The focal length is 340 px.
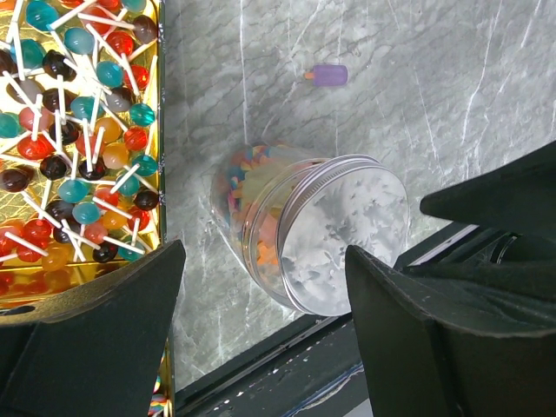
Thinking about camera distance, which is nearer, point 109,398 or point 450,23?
point 109,398

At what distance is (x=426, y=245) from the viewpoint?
1.163 feet

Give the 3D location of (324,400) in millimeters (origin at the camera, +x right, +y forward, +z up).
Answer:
(50, 356, -201)

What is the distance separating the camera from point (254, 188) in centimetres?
18.6

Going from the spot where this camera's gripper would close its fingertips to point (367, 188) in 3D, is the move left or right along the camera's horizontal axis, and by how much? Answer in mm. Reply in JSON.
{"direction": "right", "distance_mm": 50}

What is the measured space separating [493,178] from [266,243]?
0.11m

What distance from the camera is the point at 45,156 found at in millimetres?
193

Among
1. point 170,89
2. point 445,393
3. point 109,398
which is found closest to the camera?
point 445,393

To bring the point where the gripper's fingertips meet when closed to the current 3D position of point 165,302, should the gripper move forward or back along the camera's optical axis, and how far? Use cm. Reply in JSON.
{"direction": "back", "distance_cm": 2.3}

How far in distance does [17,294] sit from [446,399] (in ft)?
0.78

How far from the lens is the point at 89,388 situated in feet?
0.25

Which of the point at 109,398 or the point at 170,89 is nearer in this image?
the point at 109,398

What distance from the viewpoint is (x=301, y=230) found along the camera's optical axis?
0.499 ft

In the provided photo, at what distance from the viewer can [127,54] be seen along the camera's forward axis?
191 mm

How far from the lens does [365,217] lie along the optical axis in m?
0.17

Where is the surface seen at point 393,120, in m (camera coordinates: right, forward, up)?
(0.100, 0.289, 0.077)

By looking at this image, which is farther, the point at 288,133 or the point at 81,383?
the point at 288,133

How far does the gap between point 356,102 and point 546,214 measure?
0.16 m

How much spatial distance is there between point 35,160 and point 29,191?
2.1 cm

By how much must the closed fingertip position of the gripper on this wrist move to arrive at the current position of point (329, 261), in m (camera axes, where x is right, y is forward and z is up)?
(0.031, 0.012, -0.007)

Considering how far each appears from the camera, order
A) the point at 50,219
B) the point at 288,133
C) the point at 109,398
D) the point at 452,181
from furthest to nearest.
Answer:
the point at 452,181 > the point at 288,133 > the point at 50,219 > the point at 109,398

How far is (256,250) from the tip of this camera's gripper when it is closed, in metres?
0.01

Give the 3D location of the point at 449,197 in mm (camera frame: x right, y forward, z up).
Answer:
(91, 179, 7)

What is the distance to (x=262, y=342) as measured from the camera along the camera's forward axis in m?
0.31

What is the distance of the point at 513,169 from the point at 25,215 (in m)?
0.26

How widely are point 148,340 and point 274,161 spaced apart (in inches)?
4.77

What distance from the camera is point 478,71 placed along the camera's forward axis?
1.009 ft
